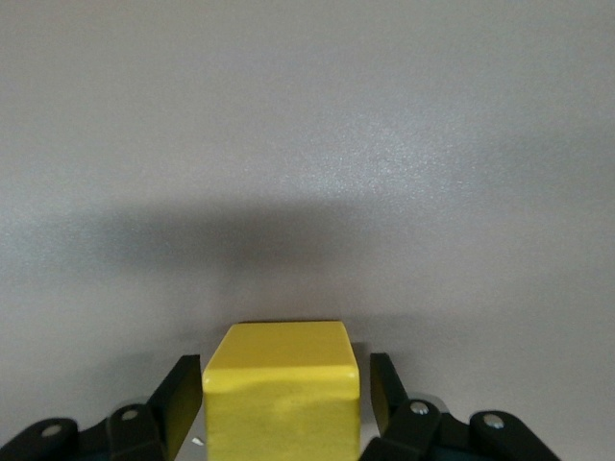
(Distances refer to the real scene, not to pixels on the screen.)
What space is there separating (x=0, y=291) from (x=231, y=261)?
10.4 centimetres

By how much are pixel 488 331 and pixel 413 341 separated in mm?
34

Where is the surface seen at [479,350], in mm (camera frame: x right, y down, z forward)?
(77, 54, 168)

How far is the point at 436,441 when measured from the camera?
101 mm

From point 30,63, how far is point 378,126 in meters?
0.151

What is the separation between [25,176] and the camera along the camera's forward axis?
0.527 ft

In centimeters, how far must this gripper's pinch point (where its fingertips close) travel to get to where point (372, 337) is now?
4.1

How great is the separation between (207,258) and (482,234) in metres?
0.122

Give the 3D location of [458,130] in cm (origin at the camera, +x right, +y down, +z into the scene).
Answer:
(6.5, -4.4, 16.0)

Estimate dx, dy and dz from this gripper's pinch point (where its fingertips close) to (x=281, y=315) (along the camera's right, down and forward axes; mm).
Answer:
(-2, -22, 3)

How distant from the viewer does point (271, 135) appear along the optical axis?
160mm

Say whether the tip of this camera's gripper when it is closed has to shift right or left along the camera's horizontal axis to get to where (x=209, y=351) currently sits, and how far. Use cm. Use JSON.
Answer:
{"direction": "left", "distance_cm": 3.5}

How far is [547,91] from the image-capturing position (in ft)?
0.522

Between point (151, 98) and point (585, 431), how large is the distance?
0.247 m

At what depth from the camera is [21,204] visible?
0.530 ft

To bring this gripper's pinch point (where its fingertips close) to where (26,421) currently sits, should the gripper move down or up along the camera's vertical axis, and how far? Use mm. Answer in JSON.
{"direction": "down", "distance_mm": 27}

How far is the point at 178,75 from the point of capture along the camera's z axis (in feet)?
0.519

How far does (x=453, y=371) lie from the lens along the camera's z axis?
0.168 metres

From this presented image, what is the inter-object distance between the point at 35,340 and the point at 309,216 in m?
0.136

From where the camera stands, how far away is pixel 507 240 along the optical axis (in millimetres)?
164

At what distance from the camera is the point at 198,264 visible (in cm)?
16.4

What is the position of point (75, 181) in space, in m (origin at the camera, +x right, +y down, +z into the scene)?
(-0.102, -0.022, 0.161)
